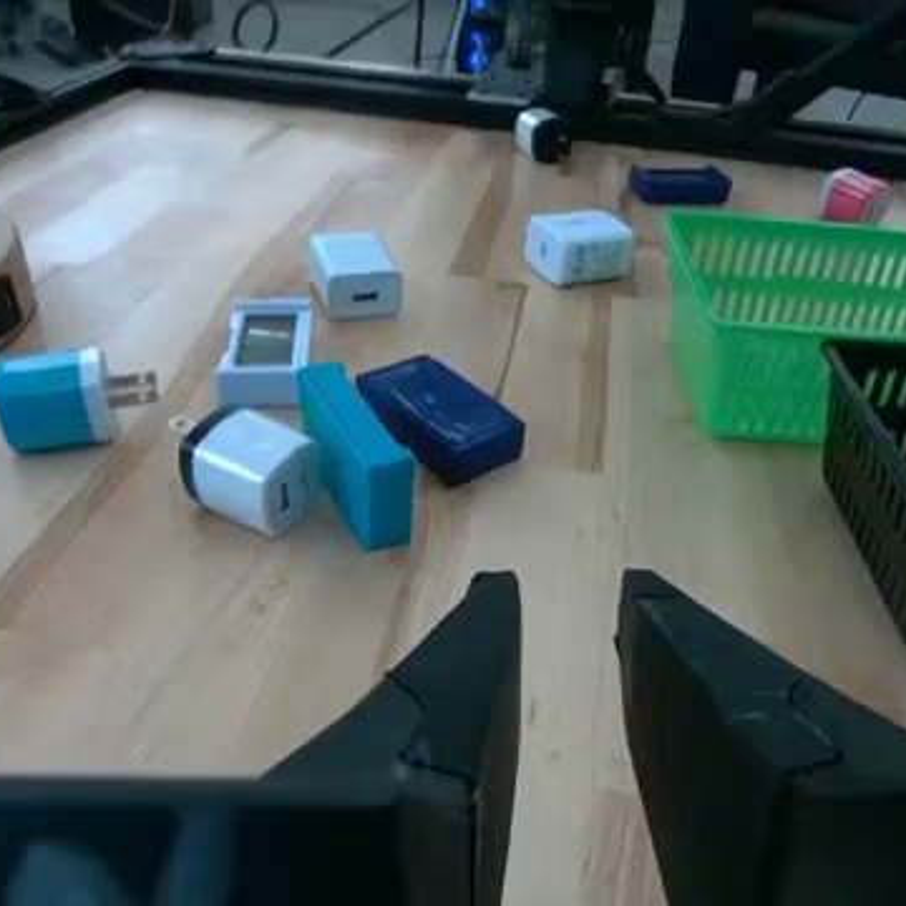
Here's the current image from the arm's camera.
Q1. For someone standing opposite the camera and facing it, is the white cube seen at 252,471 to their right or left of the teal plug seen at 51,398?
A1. left

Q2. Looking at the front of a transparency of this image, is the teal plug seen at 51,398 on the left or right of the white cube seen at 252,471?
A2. left

